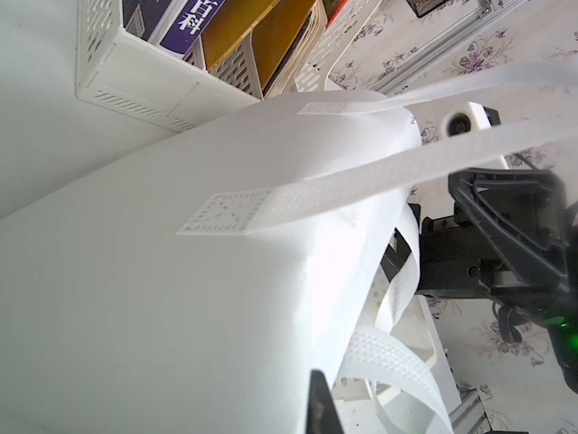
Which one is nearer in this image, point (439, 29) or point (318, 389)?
point (318, 389)

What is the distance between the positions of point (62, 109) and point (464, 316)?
84.1 cm

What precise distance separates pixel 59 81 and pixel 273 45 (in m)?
0.212

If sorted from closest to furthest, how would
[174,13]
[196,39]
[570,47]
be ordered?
[174,13] → [196,39] → [570,47]

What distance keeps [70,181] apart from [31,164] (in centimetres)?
2.9

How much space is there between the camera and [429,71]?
90.7cm

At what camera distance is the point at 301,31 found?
13.21 inches

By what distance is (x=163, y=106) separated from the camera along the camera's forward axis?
0.358 meters

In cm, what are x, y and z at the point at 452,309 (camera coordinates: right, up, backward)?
(38.7, -20.2, -82.4)

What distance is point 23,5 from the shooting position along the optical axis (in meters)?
0.319

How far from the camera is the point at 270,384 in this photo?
8.2 centimetres

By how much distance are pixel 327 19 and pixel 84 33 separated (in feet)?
0.796

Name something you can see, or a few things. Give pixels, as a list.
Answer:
- bag wall [133,313]

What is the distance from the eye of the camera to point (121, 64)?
303mm

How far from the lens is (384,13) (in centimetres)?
76.1

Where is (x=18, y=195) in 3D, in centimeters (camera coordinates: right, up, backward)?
(-20.0, 1.6, -26.5)

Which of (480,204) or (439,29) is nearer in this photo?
(480,204)

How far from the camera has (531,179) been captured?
0.190 metres
